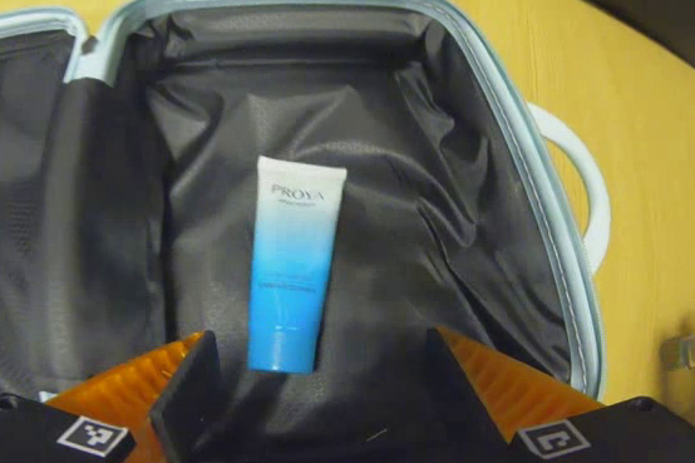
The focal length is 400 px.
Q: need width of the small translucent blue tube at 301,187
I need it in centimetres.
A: Approximately 3.8 centimetres
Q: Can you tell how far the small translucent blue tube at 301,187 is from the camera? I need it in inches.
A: Approximately 8.4 inches
